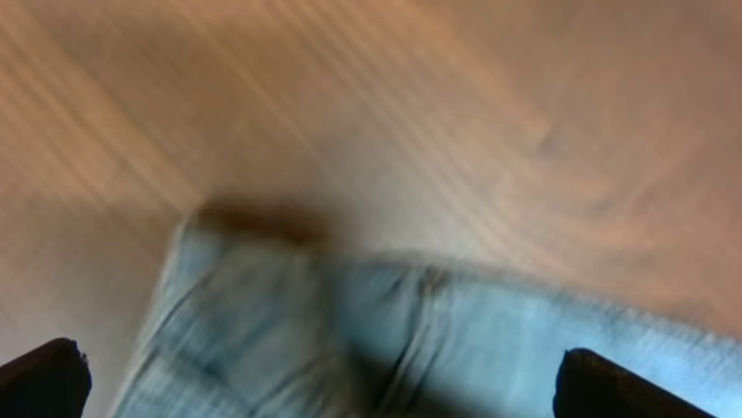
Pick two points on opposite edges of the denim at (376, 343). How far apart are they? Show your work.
True size ≈ 24.7 cm
Opposite edges: (138, 344), (737, 342)
Size in pixels = √((737 − 138)² + (344 − 342)²) = 599 px
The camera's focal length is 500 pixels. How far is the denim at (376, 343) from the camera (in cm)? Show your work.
Distance from the camera = focal length × true size / size in pixels = 500 × 24.7 / 599 = 20.6 cm
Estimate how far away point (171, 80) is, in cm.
18.9
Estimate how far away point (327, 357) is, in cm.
19.3
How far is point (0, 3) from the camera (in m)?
0.183
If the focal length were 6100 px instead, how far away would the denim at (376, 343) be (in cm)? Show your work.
Distance from the camera = focal length × true size / size in pixels = 6100 × 24.7 / 599 = 251.5 cm
